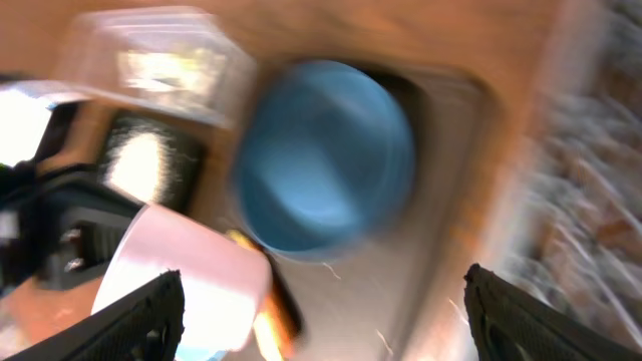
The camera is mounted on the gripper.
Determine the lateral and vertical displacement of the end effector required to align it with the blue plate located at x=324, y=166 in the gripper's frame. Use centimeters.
Aligning the claw with the blue plate located at x=324, y=166 in gripper coordinates takes 0.6cm right and 7.3cm down.
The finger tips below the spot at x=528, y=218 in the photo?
Yes.
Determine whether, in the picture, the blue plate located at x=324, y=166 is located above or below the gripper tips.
The blue plate located at x=324, y=166 appears above the gripper tips in the picture.
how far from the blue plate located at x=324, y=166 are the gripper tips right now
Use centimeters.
From the end effector fingertips to the blue plate located at x=324, y=166 it is 28.7cm.
